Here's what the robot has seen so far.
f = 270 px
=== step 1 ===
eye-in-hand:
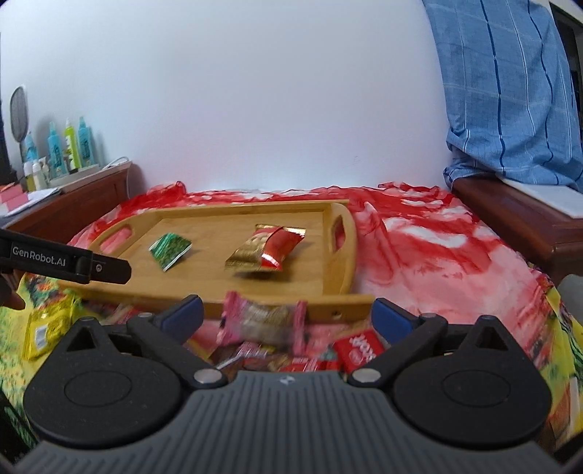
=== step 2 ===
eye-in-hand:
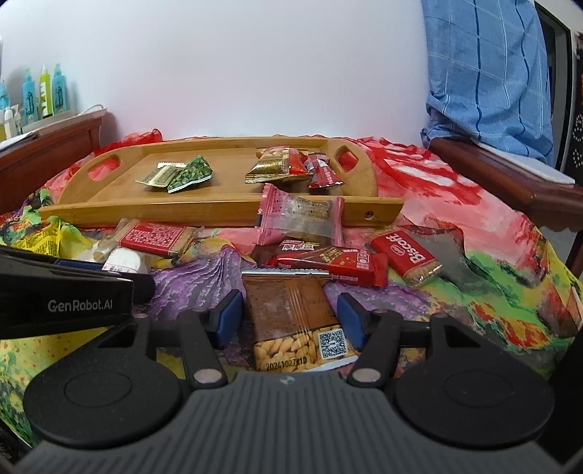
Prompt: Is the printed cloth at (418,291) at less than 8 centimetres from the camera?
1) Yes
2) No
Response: 2) No

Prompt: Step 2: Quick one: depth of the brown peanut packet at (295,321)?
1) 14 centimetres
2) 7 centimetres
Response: 1) 14 centimetres

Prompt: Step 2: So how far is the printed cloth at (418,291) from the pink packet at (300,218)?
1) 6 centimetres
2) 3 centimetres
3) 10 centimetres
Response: 3) 10 centimetres

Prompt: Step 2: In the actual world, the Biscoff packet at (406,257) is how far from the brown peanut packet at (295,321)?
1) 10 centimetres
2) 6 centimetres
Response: 1) 10 centimetres

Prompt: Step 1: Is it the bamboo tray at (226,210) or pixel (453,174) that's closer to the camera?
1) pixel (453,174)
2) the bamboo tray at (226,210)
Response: 2) the bamboo tray at (226,210)

